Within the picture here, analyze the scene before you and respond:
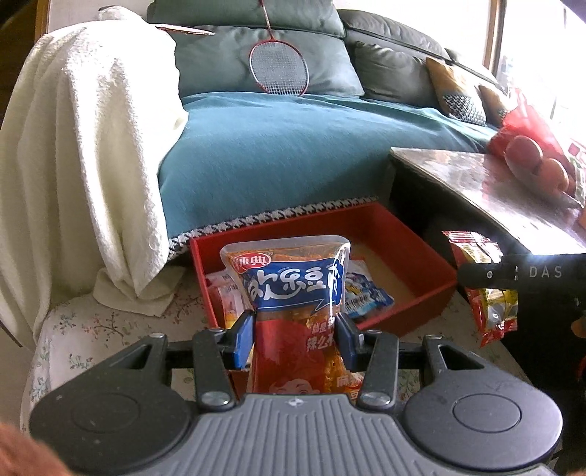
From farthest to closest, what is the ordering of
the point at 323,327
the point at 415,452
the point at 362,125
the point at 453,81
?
the point at 453,81 > the point at 362,125 > the point at 323,327 > the point at 415,452

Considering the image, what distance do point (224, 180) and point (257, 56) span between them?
630 mm

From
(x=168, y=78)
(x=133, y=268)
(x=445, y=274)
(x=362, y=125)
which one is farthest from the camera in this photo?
(x=362, y=125)

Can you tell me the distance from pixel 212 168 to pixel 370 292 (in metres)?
0.23

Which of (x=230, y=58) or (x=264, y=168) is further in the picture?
(x=230, y=58)

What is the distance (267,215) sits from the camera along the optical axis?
344mm

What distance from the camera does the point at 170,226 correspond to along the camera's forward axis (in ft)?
0.94

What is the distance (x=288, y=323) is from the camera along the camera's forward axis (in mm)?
137

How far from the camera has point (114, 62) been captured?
0.17m

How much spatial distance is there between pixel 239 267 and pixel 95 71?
23.8 centimetres

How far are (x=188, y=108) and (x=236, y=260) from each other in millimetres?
551

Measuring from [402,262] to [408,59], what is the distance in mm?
1150

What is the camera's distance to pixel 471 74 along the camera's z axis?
1203 mm

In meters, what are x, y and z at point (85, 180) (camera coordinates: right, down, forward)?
(-0.197, -0.070, 0.195)

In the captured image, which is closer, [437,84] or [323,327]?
[323,327]

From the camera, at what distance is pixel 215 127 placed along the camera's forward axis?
0.39m

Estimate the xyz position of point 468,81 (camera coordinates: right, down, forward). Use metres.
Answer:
(0.897, -0.892, 0.977)

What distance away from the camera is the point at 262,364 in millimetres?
131

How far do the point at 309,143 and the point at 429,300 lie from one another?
0.25 metres

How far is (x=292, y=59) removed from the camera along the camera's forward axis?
70.9 cm

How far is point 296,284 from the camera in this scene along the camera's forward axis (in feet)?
0.48

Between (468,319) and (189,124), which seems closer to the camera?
(468,319)

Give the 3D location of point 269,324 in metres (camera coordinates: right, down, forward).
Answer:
(-0.013, 0.035, 0.137)
